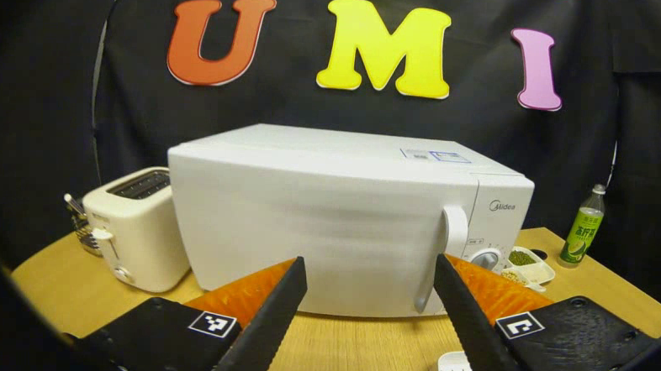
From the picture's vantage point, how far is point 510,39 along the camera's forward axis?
50.8 cm

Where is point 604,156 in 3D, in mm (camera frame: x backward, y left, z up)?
(-545, -906, 63)

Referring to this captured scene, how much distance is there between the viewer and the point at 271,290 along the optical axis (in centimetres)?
12.0

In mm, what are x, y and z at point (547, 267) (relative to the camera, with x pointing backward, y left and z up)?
(-366, -391, -200)

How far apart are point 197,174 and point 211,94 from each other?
0.447 meters

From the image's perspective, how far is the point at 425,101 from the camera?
58.3cm

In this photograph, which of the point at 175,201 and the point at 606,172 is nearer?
the point at 175,201

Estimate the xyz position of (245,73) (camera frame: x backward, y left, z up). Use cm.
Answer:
(-57.7, 21.8, 29.6)

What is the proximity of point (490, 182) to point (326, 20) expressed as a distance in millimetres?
581

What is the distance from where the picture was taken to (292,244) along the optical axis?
10.45 inches

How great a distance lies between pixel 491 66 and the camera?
0.538 m

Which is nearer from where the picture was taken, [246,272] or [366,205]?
[366,205]

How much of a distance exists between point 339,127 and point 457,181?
42.9cm

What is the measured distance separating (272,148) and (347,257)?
0.148 m

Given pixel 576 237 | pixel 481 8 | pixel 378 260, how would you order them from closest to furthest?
pixel 378 260 < pixel 576 237 < pixel 481 8

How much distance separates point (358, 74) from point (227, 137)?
0.388 metres

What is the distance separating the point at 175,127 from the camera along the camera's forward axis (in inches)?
23.79

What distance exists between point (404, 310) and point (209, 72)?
2.247 feet

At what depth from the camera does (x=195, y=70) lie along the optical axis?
566mm

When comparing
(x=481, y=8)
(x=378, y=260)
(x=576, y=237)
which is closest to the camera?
(x=378, y=260)

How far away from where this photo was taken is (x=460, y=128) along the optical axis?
591 mm

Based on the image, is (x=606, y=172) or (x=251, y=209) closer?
(x=251, y=209)

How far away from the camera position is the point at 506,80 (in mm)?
542
